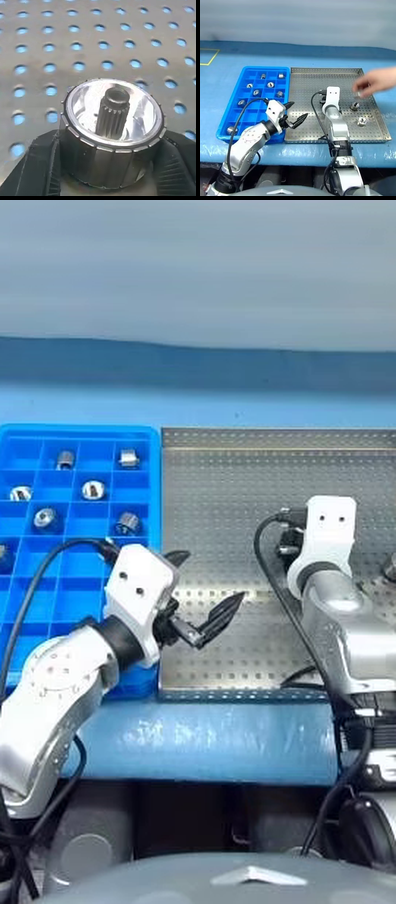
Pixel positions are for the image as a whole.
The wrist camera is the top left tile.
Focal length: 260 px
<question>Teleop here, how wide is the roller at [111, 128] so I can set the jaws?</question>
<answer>approximately 0.034m</answer>
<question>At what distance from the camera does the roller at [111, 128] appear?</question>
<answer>approximately 0.085m</answer>
